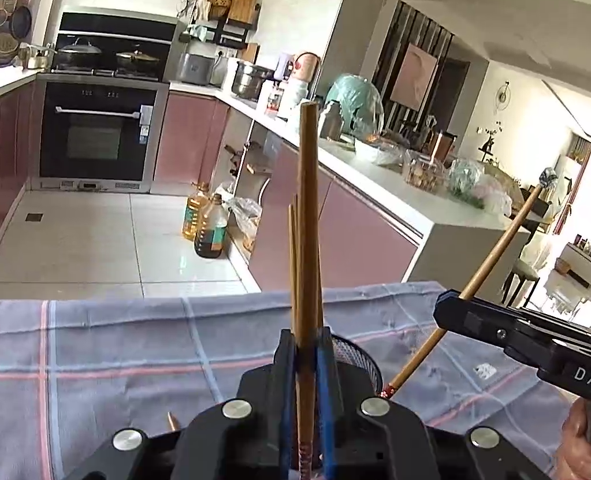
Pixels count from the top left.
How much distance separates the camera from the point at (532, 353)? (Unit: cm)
13.6 centimetres

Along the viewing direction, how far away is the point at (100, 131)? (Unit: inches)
78.2 inches

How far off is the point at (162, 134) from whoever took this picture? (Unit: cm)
218.9 centimetres

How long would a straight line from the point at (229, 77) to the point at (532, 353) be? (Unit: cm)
254.3 centimetres

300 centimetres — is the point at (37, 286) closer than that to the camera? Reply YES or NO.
YES

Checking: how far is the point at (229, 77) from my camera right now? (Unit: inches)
90.6 inches

